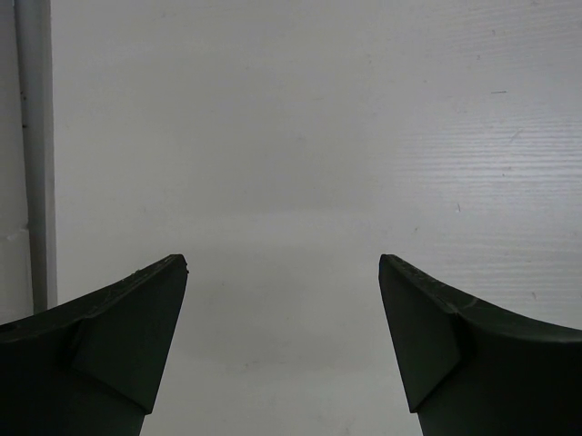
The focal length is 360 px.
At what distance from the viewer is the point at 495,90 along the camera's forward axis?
0.255 metres

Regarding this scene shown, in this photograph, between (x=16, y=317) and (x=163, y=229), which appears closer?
(x=163, y=229)

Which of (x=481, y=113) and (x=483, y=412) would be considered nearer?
(x=483, y=412)

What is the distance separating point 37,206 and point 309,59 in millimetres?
357

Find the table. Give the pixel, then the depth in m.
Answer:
(318, 135), 0.285 m

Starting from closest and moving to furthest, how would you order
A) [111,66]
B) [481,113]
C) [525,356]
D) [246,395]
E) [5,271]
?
1. [525,356]
2. [481,113]
3. [246,395]
4. [111,66]
5. [5,271]

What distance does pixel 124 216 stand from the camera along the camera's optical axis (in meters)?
0.327

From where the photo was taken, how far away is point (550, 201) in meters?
0.248

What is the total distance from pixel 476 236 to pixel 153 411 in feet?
1.038

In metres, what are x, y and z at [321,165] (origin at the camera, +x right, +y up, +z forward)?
(0.022, 0.046, 0.285)

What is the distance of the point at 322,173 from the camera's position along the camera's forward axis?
0.285 m

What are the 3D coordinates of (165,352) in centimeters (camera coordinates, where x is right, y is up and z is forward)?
(-4.7, -4.7, 12.9)

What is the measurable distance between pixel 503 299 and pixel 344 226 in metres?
0.127

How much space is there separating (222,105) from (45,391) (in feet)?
0.890

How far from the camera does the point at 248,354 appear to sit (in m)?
0.301

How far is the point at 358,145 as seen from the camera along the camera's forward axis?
278 millimetres

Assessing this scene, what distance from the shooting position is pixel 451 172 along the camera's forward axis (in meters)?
0.263

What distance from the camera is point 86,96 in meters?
0.335
